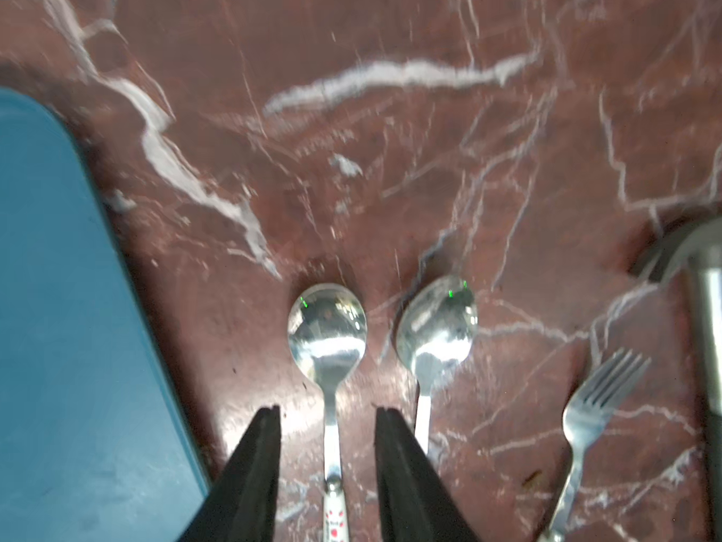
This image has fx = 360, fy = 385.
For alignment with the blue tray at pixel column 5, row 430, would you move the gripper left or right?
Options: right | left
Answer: left
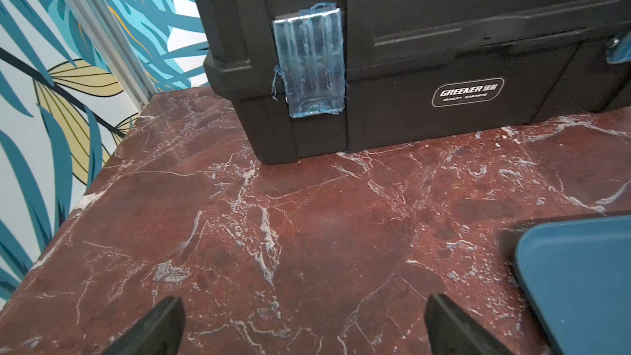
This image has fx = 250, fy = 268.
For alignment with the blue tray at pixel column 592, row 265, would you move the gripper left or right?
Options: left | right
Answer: right
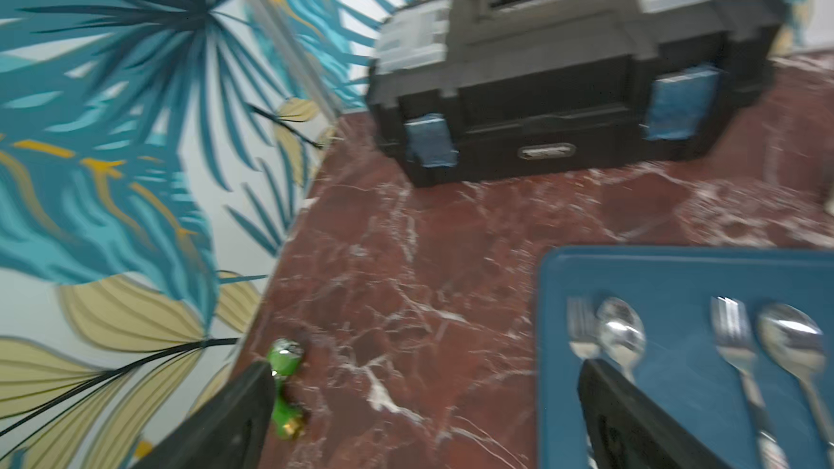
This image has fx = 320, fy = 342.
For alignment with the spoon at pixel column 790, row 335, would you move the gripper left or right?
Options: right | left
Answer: right
